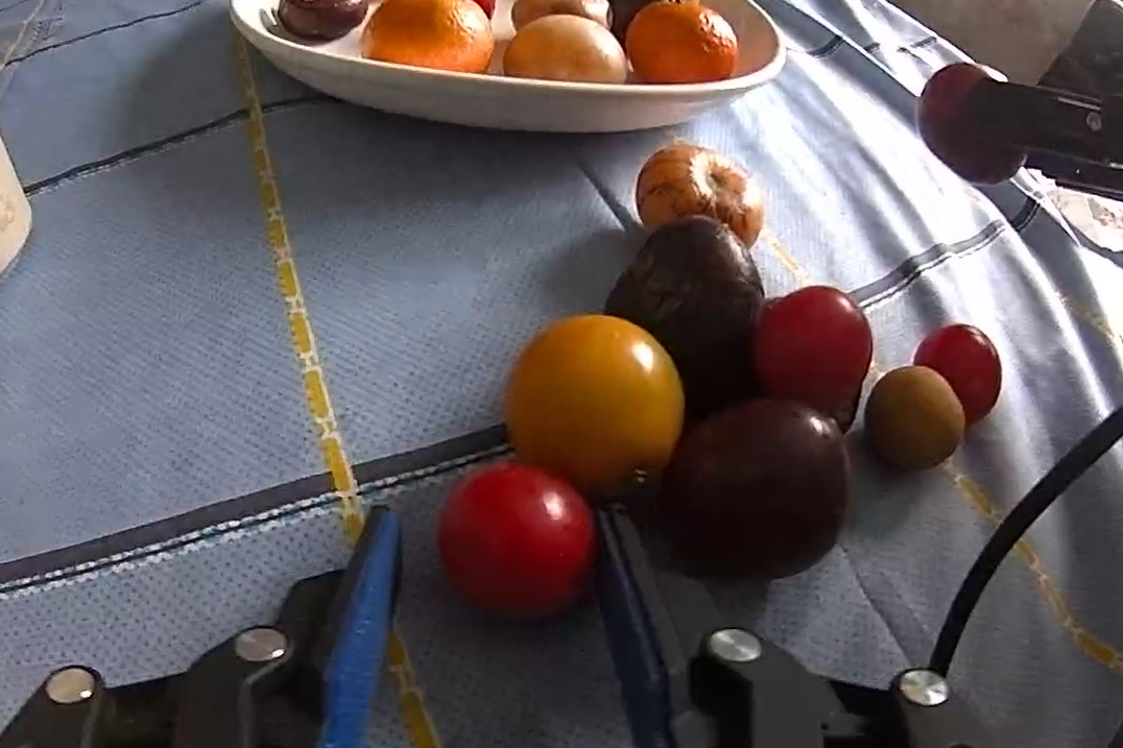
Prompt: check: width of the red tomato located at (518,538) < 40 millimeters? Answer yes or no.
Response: yes

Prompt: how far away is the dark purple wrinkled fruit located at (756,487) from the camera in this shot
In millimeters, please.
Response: approximately 112 millimeters

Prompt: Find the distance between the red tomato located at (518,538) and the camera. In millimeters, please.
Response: approximately 107 millimeters

